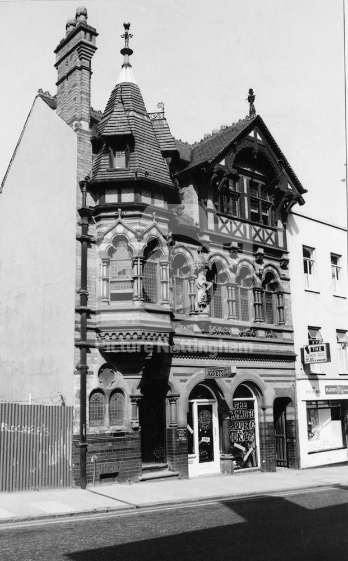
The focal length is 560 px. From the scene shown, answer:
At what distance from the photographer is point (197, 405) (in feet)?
66.3

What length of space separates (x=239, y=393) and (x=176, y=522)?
33.8 feet

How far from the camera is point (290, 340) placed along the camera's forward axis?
23.5 m

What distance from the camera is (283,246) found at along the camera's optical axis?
24.3 m

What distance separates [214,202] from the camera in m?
21.9

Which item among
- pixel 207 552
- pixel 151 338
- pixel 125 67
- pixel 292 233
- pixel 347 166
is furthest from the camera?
pixel 292 233

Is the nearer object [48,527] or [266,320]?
[48,527]

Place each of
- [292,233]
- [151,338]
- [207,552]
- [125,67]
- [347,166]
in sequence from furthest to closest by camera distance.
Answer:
[292,233]
[125,67]
[151,338]
[347,166]
[207,552]

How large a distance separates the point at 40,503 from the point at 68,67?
48.0ft

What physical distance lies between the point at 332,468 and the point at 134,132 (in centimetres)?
1593

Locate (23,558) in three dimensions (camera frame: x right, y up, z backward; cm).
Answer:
(-235, -432, -872)

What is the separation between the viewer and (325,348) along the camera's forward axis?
892 inches

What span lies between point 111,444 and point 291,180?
546 inches

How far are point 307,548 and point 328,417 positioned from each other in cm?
1605

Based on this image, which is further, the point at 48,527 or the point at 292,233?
the point at 292,233

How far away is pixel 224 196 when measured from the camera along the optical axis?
22500 millimetres

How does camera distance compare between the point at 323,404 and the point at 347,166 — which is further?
the point at 323,404

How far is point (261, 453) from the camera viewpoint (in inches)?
853

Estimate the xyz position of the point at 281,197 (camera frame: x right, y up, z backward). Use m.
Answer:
(4.66, 3.61, -24.28)

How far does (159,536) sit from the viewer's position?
33.6ft

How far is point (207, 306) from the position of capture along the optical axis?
67.6 feet

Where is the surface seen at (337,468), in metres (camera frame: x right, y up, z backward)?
(6.88, -7.90, -23.55)

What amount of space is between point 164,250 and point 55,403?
20.1ft
